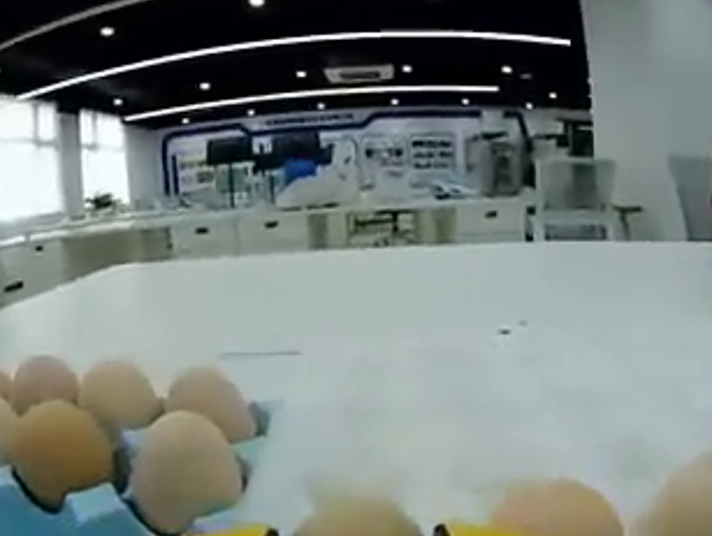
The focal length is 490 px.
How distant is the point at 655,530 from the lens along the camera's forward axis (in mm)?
101

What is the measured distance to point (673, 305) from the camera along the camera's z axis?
0.46 m

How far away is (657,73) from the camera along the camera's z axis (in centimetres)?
262.1

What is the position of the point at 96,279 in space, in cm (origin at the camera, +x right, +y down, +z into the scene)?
(-49.7, 1.6, 84.6)

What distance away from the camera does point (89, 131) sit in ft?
17.55

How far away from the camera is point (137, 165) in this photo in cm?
545.7

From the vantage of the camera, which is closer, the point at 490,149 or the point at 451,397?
the point at 451,397

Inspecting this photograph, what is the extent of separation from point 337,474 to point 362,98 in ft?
17.52

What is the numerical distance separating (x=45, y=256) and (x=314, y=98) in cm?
343.2

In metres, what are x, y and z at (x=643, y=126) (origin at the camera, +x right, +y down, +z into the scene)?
(1.995, -1.021, 2.898)

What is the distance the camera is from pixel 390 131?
5.26m

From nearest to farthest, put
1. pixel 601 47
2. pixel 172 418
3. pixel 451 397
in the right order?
pixel 172 418 → pixel 451 397 → pixel 601 47

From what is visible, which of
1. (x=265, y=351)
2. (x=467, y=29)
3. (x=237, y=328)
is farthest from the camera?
(x=467, y=29)

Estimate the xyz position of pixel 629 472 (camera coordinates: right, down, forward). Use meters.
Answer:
(0.098, 0.071, 0.144)

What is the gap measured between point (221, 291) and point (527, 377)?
0.49 m

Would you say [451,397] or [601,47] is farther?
[601,47]

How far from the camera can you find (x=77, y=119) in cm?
560.9

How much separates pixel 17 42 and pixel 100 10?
3.478ft

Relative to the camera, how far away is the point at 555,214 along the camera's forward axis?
8.696ft

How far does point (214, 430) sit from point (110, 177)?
6.26 metres

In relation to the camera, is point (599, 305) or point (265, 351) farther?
point (599, 305)

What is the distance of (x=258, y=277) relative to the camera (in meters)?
0.75

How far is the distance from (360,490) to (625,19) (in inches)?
151.07
